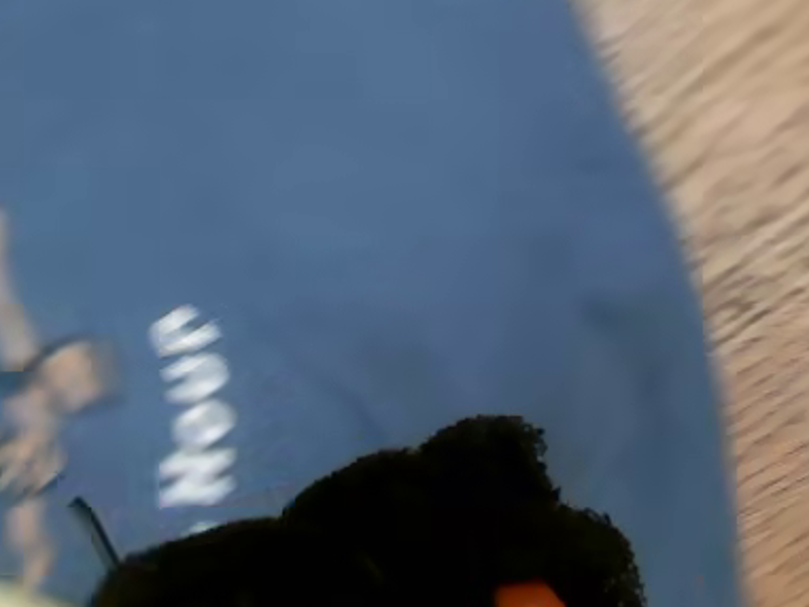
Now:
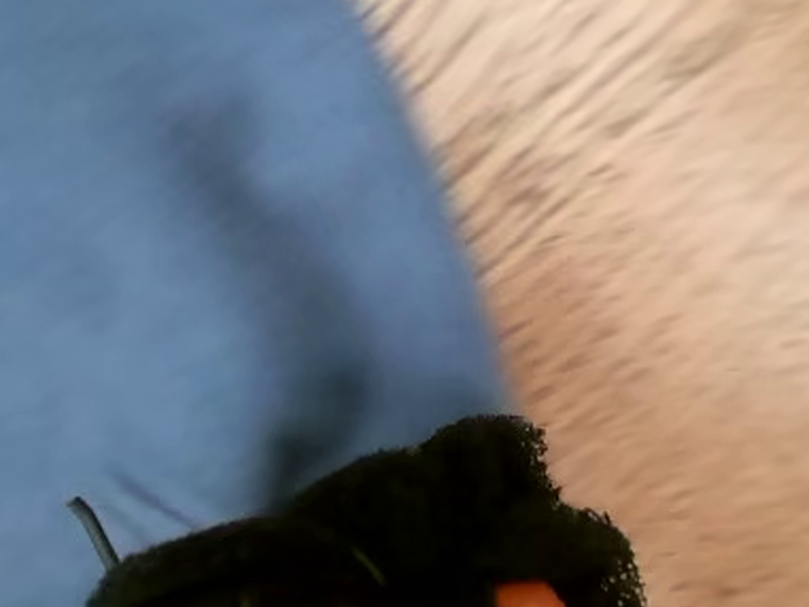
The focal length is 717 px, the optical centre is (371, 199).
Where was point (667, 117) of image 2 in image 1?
out of view
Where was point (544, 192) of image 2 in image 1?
[750, 302]
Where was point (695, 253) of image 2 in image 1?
out of view
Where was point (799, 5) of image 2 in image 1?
out of view
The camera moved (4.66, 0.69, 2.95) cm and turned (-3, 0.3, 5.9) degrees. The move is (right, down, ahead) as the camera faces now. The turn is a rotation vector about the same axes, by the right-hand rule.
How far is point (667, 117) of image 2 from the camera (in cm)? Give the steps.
Same point in image 1: out of view, so can't triangulate
Depth: about 10.9 cm
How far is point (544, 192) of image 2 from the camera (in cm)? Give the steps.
Same point in image 1: (750, 302)
Lens distortion: small
Without the rotation = (750, 302) rotated by (3, -0.3, -5.9) degrees = (750, 225)
Shift in x = 750 - 544 = 206 px
Pixels from centre = 750 - 371 = 379 px
Depth = (focal length * move right - pixels from centre * move ahead) / shift = (717 * 4.66 - 379 * 2.95) / 206 = (3341.22 - 1118.05) / 206 = 2223.17 / 206 = 10.8 cm
